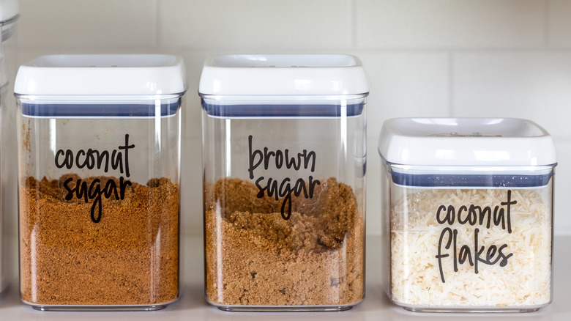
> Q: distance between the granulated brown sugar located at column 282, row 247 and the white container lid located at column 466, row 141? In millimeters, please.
143
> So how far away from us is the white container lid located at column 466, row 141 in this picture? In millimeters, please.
699
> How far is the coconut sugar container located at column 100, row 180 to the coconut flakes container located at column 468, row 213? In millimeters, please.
251
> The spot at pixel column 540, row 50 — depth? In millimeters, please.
898
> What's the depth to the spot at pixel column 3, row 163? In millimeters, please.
749
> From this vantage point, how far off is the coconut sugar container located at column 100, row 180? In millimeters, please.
708
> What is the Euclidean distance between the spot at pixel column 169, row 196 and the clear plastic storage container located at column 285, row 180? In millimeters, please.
82
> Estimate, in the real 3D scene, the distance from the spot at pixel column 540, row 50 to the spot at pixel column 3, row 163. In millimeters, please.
460
